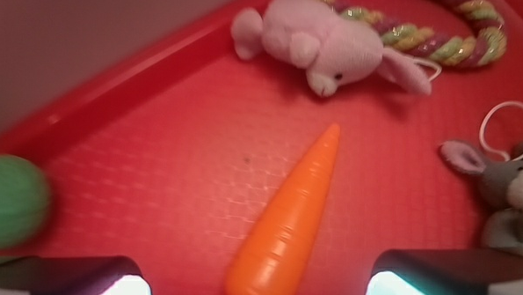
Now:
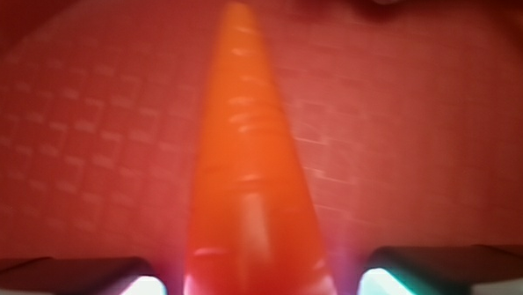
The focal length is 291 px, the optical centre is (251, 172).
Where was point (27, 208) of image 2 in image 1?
[148, 203]
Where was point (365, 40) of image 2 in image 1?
[315, 114]
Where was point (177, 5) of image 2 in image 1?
[221, 97]
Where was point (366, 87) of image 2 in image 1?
[317, 136]
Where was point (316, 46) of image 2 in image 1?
[292, 117]
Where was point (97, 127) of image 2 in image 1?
[185, 159]
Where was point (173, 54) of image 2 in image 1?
[222, 122]
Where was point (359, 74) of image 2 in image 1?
[313, 130]
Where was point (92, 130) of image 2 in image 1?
[183, 161]
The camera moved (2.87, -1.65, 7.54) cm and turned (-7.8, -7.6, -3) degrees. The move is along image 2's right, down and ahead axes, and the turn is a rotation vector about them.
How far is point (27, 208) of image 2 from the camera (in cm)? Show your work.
Same point in image 1: (148, 203)
Lens distortion: too large to triangulate
Estimated depth ≈ 7.5 cm
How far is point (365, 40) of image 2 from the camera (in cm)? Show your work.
Same point in image 1: (315, 114)
Lens distortion: small
With the camera's turn undone = (315, 114) rotated by (7.8, 7.6, 3) degrees = (365, 73)
Parallax in y = 73 − 40 = 33 px
Pixels from centre = 73 − 172 = -99 px
Depth = (focal length × move down − pixels from centre × move ahead) ÷ parallax = (291 × (-1.65) − (-99) × 7.54) ÷ 33 = (-480.15 − (-746.46)) ÷ 33 = 266.31 ÷ 33 = 8.1 cm
